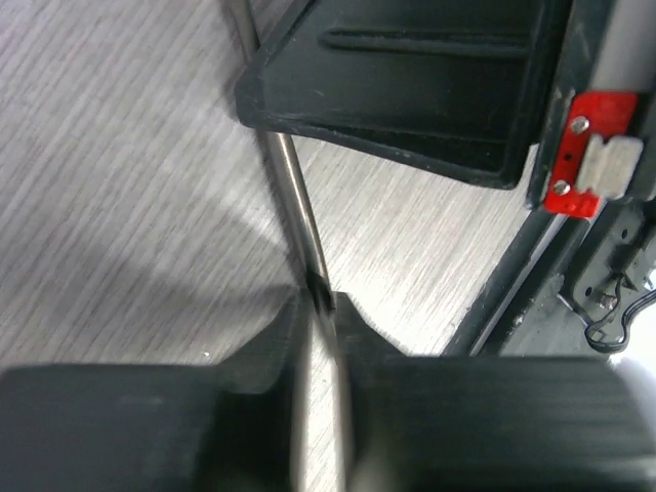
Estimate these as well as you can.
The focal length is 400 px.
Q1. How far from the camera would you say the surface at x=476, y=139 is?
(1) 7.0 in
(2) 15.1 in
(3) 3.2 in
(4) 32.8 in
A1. 3

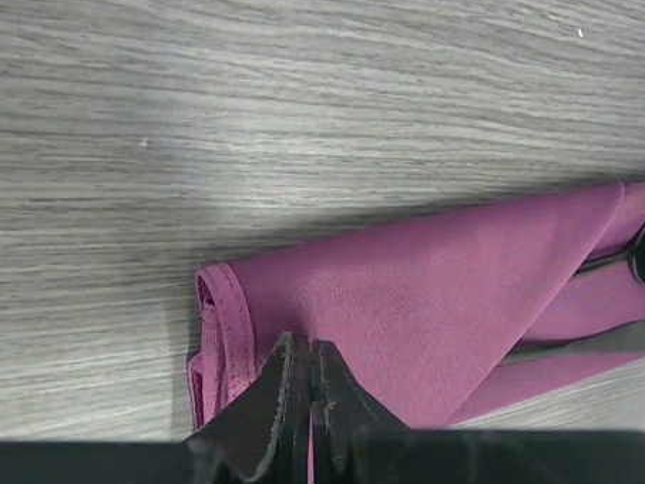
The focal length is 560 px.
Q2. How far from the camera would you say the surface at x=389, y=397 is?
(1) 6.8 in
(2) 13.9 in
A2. 1

